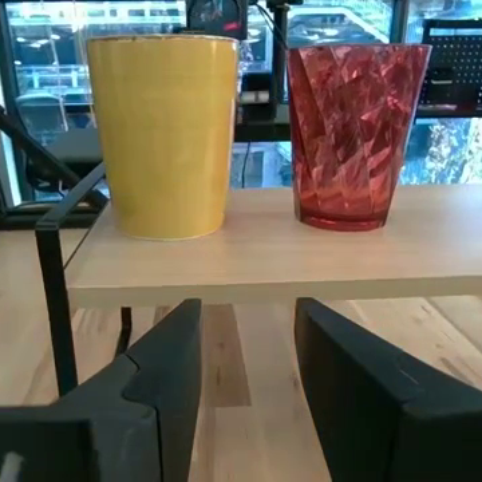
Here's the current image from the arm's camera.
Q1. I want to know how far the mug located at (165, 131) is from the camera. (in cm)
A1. Its depth is about 24.6 cm.

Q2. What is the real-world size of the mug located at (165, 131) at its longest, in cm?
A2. That's around 11.8 cm.

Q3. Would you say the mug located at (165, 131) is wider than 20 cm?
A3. no

